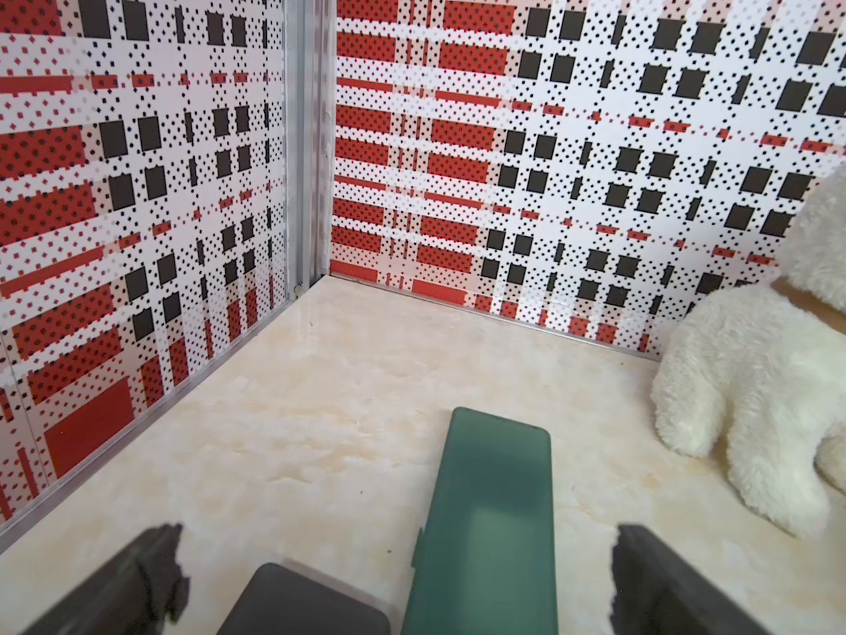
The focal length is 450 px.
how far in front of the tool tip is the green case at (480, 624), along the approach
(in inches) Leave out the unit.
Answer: 2.3
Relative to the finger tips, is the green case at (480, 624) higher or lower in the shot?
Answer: lower
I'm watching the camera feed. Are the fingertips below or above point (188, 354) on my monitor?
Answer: below
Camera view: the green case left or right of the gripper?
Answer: right
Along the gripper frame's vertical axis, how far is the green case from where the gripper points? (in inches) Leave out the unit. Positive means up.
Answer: -5.2
